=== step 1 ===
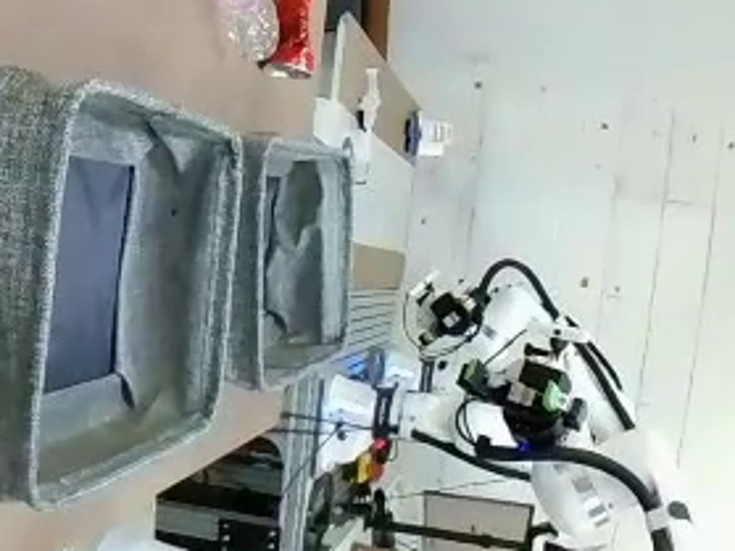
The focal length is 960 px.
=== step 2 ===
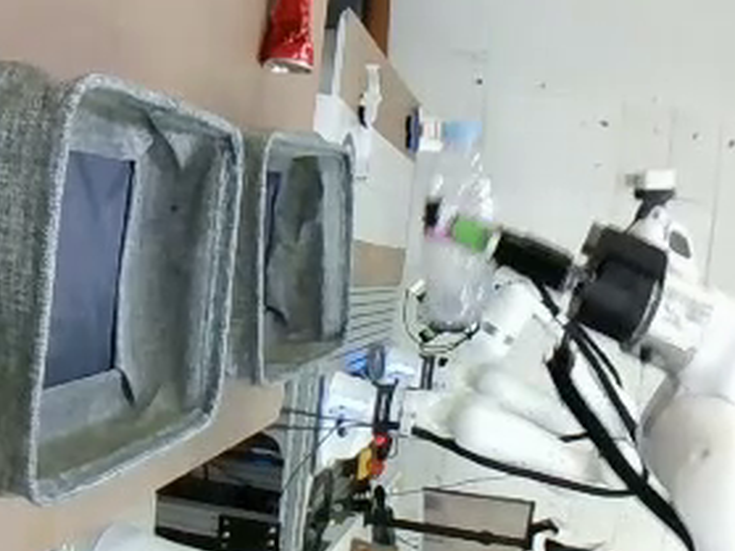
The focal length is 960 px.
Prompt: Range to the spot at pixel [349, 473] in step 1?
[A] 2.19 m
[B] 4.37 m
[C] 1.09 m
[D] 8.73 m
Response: [A] 2.19 m

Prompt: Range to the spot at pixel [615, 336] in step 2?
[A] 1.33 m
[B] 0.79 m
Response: [B] 0.79 m

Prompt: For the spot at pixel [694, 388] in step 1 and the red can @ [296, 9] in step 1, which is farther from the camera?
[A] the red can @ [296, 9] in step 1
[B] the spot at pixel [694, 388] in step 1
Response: [B] the spot at pixel [694, 388] in step 1

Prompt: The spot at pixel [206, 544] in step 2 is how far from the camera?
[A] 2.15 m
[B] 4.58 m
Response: [A] 2.15 m

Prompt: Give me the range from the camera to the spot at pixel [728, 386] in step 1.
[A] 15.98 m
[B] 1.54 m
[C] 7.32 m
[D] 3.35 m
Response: [D] 3.35 m

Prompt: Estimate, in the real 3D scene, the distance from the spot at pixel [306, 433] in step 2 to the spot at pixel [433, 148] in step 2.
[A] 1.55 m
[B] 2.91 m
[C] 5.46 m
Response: [A] 1.55 m

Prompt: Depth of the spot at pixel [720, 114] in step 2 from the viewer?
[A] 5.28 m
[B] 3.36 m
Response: [B] 3.36 m

